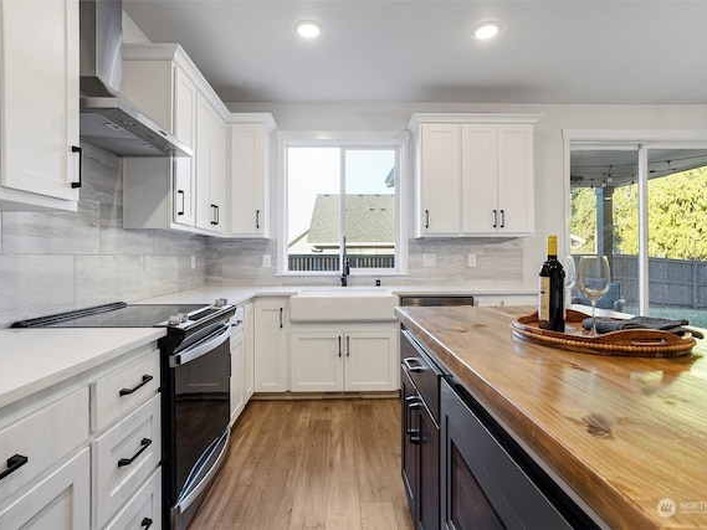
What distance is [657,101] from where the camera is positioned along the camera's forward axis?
3655 millimetres

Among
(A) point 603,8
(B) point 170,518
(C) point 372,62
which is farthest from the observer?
(C) point 372,62

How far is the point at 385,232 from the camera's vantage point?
3810 millimetres

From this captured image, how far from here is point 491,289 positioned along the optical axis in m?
3.12

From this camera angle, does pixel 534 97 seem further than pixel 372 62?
Yes

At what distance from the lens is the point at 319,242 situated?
12.4 ft

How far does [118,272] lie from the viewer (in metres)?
2.18

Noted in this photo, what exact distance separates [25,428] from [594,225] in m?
4.42

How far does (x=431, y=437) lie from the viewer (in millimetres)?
1209

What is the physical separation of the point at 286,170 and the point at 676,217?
13.0ft

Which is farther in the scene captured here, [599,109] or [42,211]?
[599,109]

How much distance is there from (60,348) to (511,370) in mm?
1273

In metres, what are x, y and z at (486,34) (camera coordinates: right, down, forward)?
(0.89, -1.55, 2.53)

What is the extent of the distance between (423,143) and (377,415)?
2297 millimetres

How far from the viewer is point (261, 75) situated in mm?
3075

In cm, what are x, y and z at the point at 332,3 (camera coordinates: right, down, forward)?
(-12, -155, 223)

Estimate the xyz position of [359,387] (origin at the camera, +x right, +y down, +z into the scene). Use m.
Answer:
(0.05, 0.99, 3.04)

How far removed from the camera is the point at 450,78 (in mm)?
3168

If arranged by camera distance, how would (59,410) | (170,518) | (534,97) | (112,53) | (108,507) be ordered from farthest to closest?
(534,97) → (112,53) → (170,518) → (108,507) → (59,410)

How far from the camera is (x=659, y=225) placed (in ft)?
12.5

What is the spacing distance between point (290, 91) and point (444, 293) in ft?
7.33

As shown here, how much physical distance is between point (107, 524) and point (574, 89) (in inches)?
168

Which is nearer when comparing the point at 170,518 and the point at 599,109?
the point at 170,518
